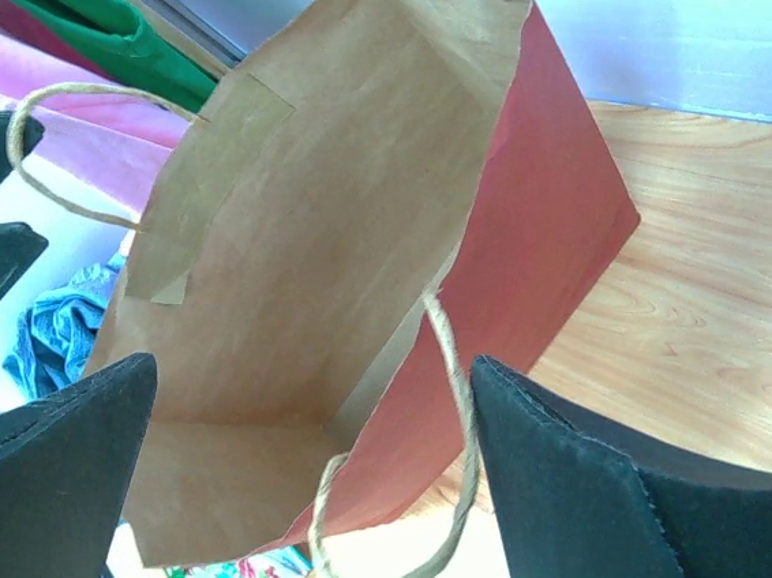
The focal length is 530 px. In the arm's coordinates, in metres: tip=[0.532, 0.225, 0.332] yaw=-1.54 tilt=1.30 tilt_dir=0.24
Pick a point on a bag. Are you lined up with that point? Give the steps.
Bag: pixel (323, 198)
Spot straight below the gripper: (578, 446)
Error right in the image ≈ -0.104 m
Error up in the image ≈ 0.160 m
Image right, in the arm's axes = (cos(yaw), sin(yaw)) = (cos(-1.54), sin(-1.54)) = (0.031, -1.000)
Image up, in the arm's axes = (-sin(yaw), cos(yaw)) = (1.000, 0.031)
Move = error right * image right + error up * image up = -0.104 * (0.031, -1.000) + 0.160 * (1.000, 0.031) = (0.157, 0.109) m
Target = tip + move = (0.532, 0.225) + (0.157, 0.109) = (0.689, 0.334) m
Length of the move = sqrt(0.157^2 + 0.109^2) = 0.191 m
Lined up (within 0.02 m)? 0.191 >= 0.02, so no
